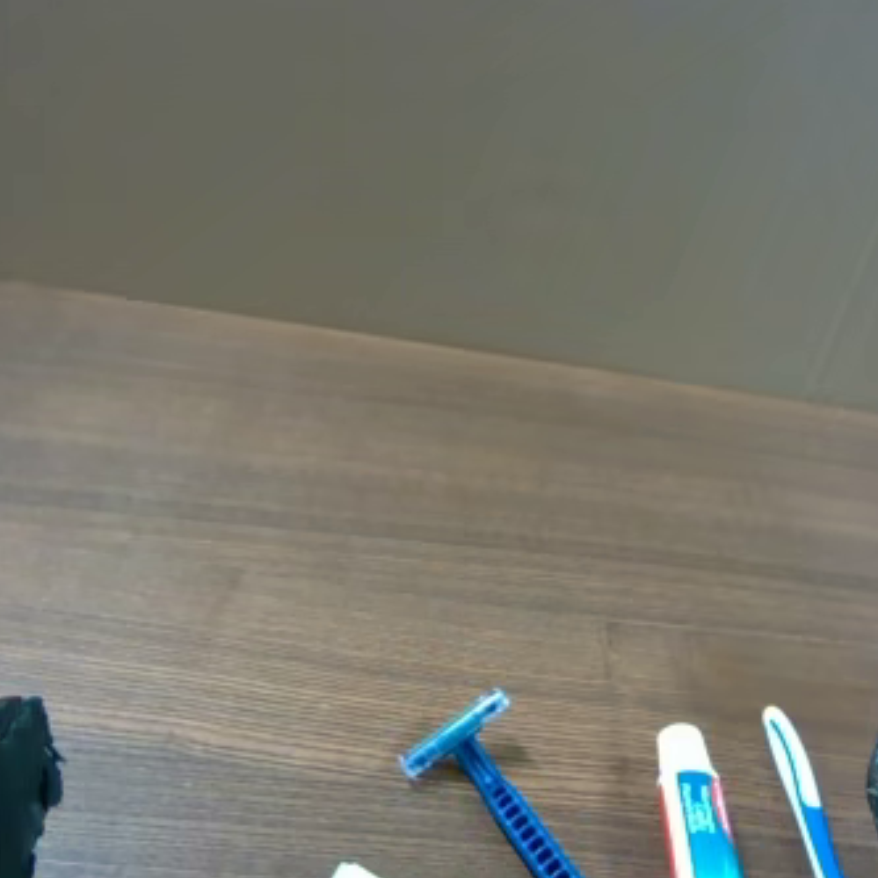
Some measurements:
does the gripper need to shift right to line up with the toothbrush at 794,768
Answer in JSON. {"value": true}
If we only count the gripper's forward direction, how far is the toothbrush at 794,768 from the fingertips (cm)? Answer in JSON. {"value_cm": 16}
